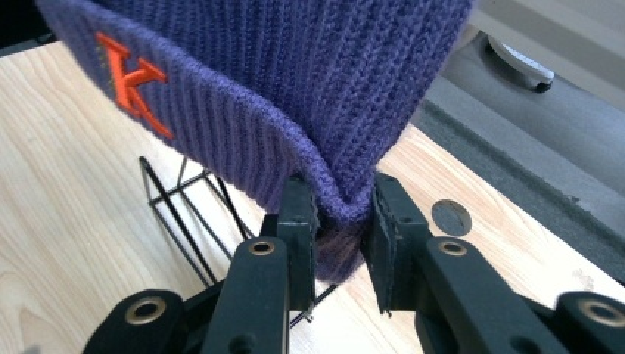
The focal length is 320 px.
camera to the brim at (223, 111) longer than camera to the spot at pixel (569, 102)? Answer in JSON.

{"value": false}

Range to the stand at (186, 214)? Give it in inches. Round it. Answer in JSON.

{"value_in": 13}

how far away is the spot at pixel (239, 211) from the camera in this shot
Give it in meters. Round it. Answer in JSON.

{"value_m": 0.35}

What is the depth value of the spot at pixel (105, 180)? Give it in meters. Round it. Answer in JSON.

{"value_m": 0.35}

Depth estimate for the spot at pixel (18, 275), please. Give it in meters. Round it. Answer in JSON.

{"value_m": 0.28}

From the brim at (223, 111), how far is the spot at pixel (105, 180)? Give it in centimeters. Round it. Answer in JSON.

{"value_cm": 32}

